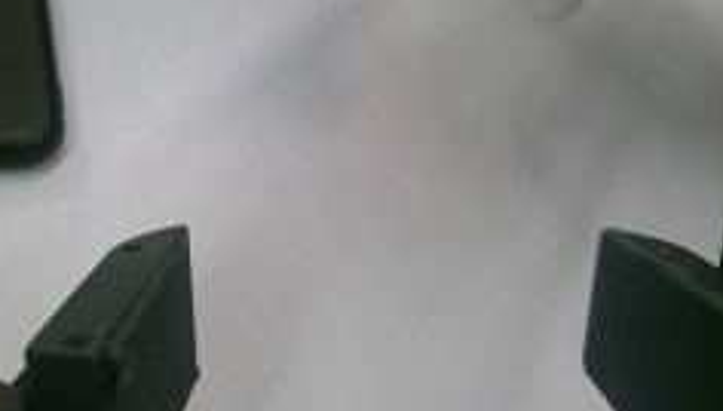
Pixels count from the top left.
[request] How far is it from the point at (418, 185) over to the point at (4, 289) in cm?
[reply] 13.1
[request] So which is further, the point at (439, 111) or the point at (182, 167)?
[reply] point at (439, 111)
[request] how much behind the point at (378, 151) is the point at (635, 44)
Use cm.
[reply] 10.2
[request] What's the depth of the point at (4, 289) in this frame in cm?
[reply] 15.8
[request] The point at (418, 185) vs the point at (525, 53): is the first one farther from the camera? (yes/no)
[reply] No
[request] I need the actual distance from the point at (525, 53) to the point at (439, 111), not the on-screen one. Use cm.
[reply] 6.5
